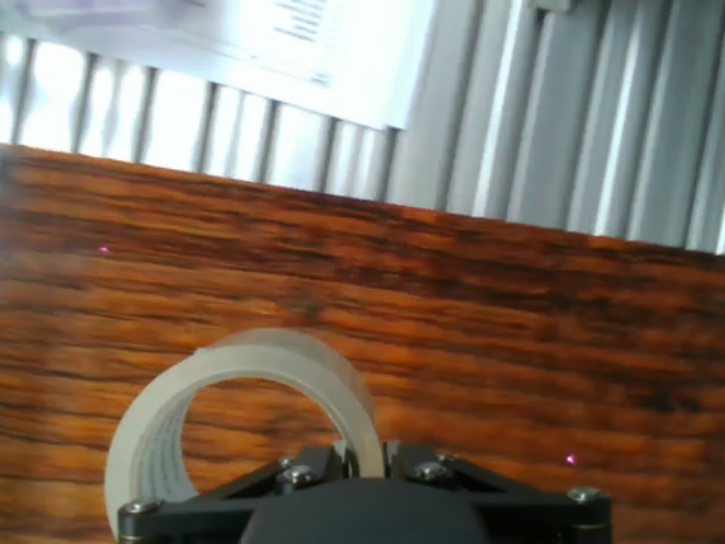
Question: what is distance of pixel 526,80 to the camera
Reply in plain English.
Answer: Pixel 526,80 appears at a camera distance of 445 millimetres.

Question: So how far away from us is pixel 77,242 in this picture? Reply in plain English.
Answer: Looking through the camera, pixel 77,242 is about 446 millimetres away.

Question: Please tell me the depth of pixel 716,491 as seen from the camera. Reply in plain English.
Answer: The distance between the camera and pixel 716,491 comes out to 444 millimetres.

Question: Give me the range from the camera to pixel 570,238. Reply in plain English.
Answer: The picture puts pixel 570,238 at a depth of 444 millimetres.

